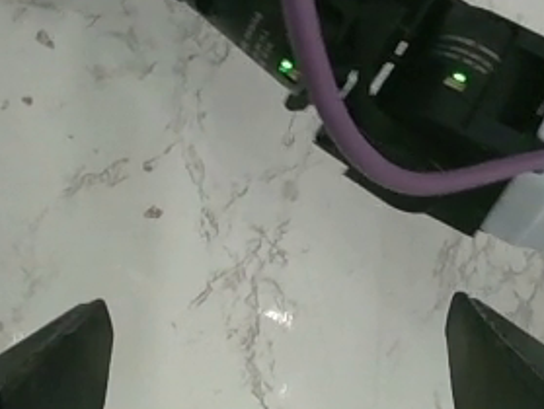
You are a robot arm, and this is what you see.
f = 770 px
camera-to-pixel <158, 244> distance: 41.3 cm
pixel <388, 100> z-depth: 29.0 cm
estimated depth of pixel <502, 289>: 57.2 cm
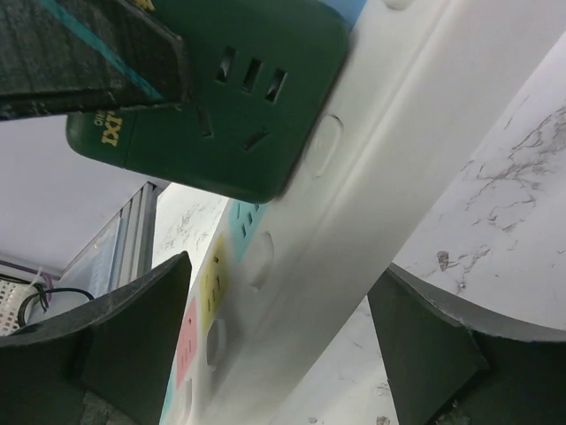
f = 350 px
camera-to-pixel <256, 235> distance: 11.2 cm
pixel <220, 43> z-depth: 7.5 cm
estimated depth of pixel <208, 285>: 14.5 cm
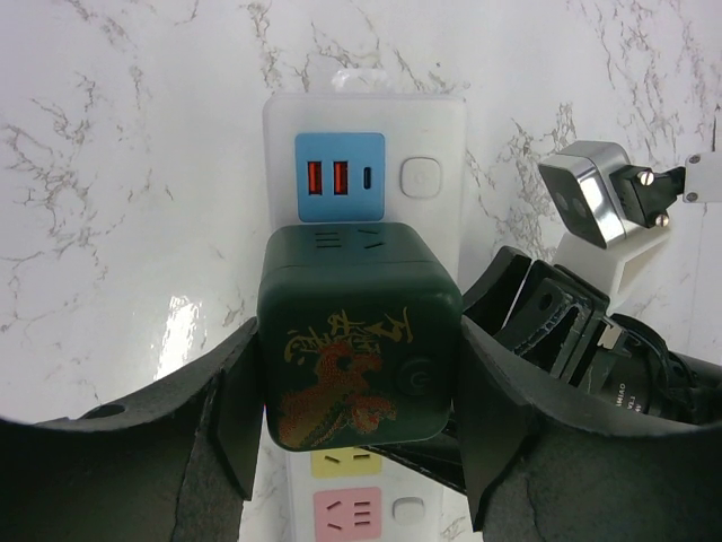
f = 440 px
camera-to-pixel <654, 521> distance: 5.0 cm
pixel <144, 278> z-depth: 25.9 cm
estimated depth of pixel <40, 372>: 24.3 cm
